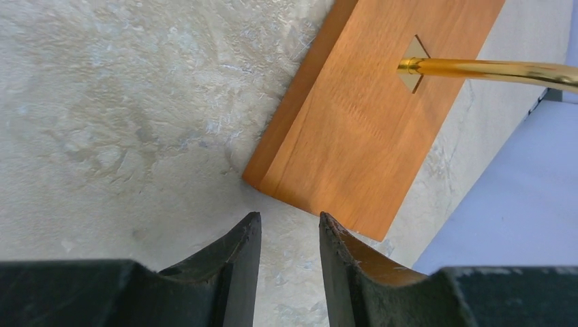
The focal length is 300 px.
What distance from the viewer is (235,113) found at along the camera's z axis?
14.0 cm

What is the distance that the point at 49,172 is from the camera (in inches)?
4.11

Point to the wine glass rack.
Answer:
[368, 116]

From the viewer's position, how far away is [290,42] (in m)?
0.146

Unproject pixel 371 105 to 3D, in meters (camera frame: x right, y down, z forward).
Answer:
(0.042, -0.034, 0.163)

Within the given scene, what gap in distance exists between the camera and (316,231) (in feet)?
0.653

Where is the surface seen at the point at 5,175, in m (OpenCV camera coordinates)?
(-0.097, 0.003, 0.098)

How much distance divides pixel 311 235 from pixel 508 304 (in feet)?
0.556

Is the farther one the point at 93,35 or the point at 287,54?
the point at 287,54

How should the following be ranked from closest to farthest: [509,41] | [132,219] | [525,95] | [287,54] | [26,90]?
1. [26,90]
2. [132,219]
3. [287,54]
4. [509,41]
5. [525,95]

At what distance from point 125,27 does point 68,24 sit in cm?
1.7

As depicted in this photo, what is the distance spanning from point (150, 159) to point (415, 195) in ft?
0.723

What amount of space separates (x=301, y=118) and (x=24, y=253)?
0.120m

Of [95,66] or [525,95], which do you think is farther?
[525,95]

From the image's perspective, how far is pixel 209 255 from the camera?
0.283 ft

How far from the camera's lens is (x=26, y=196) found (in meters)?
0.103

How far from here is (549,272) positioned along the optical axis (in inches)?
1.30

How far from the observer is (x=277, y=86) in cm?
14.9
